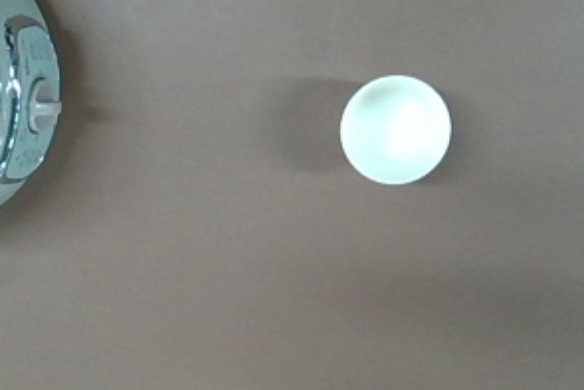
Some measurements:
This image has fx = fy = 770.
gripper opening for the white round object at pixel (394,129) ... 0.079 m
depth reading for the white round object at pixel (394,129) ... 0.563 m
